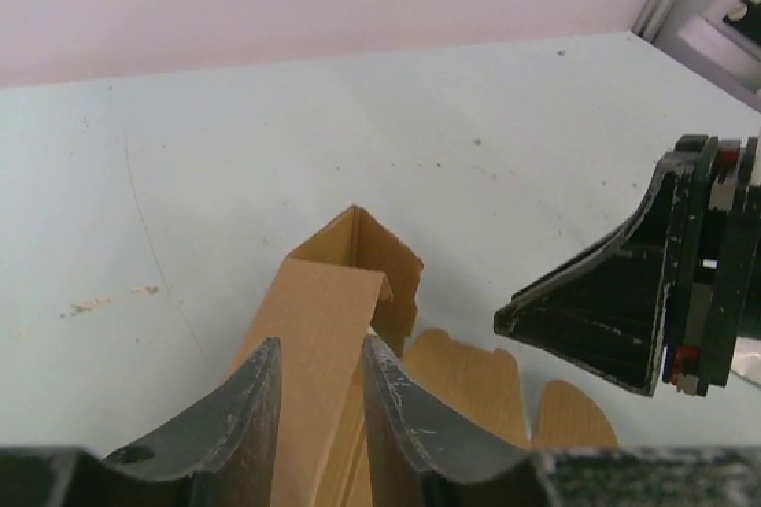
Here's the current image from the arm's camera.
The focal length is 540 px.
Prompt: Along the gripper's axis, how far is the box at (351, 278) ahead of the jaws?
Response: 0.067 m

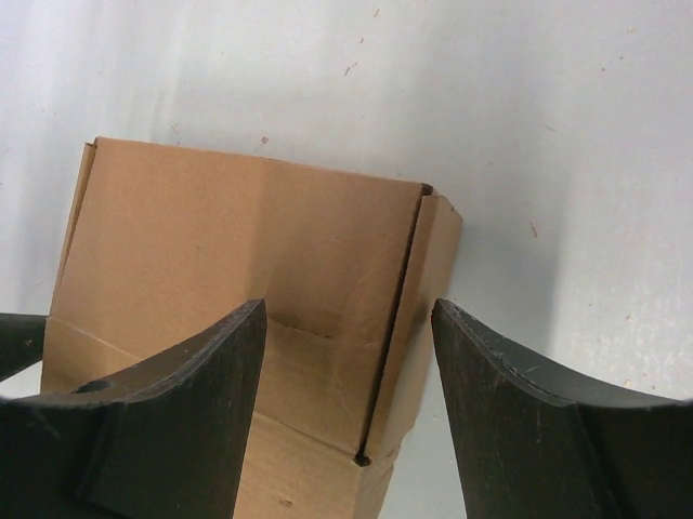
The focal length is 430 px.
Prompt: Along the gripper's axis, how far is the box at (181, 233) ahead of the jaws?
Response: 0.042 m

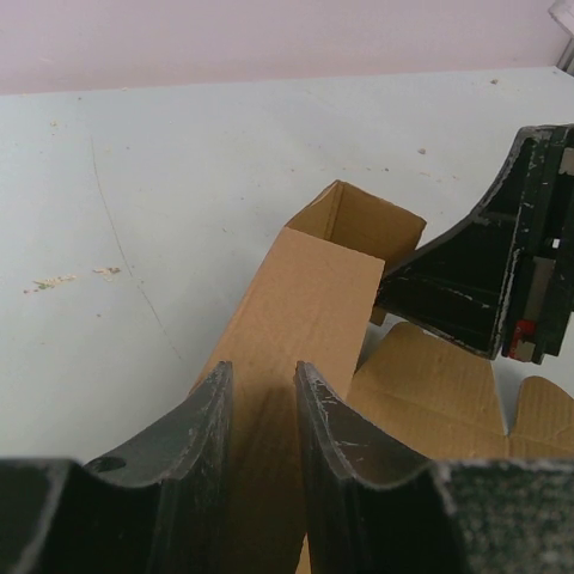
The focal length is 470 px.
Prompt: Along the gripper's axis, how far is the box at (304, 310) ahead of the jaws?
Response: 0.027 m

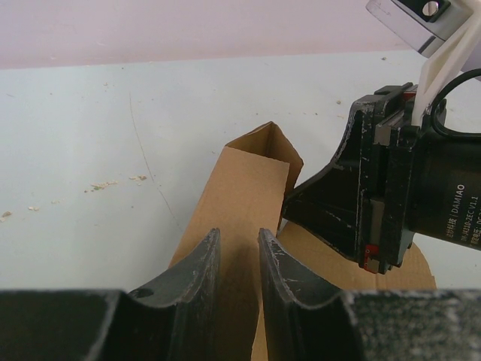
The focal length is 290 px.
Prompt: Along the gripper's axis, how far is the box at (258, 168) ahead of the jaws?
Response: 0.048 m

